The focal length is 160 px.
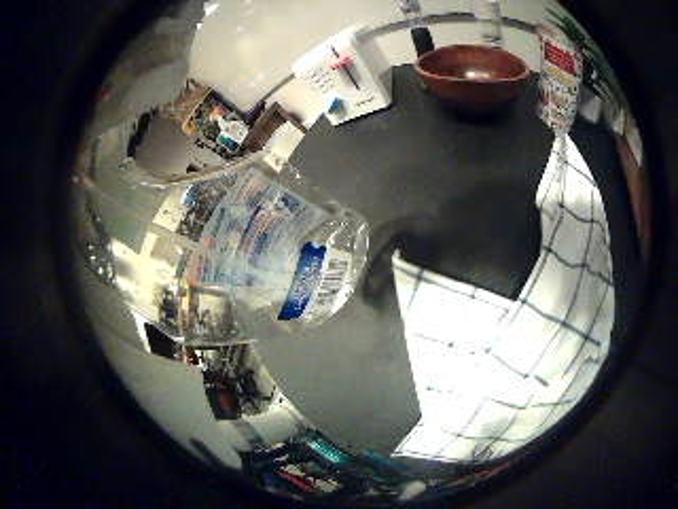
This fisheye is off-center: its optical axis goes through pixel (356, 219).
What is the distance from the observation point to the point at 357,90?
27.3cm

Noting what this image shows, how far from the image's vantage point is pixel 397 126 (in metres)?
0.273

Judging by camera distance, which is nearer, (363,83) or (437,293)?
(437,293)

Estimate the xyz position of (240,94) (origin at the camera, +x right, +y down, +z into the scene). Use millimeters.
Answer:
(-1023, -1019, 898)

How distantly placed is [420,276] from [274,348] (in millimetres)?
302

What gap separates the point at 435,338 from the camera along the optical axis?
0.396ft

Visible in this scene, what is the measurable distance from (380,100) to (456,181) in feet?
0.780

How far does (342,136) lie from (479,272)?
362mm

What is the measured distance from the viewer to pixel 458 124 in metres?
0.211

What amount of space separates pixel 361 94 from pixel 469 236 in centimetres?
32.4

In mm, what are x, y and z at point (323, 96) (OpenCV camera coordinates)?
(-86, -262, 294)

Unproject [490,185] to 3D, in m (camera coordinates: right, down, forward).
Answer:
(0.156, -0.037, 0.159)

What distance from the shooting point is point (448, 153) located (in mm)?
203

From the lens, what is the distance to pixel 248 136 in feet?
2.634

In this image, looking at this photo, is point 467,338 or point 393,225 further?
point 393,225

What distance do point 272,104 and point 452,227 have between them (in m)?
1.215

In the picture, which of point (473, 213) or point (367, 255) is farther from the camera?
point (367, 255)

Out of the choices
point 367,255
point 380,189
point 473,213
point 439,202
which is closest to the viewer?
point 473,213

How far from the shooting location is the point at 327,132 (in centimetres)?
39.0

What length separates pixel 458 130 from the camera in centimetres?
20.7

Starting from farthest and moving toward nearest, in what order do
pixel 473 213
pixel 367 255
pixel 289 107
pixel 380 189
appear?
pixel 289 107, pixel 380 189, pixel 367 255, pixel 473 213

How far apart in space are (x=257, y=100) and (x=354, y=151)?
4.333ft

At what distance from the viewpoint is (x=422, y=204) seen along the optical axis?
0.195 meters
